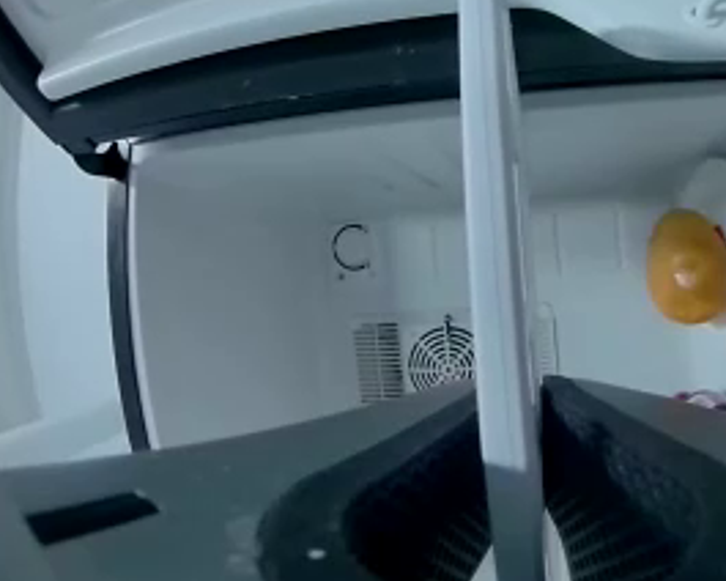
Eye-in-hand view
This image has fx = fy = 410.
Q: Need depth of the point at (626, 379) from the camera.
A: 34.3 cm.
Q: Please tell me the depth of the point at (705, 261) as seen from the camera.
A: 21.7 cm.
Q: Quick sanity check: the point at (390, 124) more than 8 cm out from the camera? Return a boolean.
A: True
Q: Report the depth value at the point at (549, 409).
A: 9.5 cm.
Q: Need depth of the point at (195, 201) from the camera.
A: 30.3 cm.
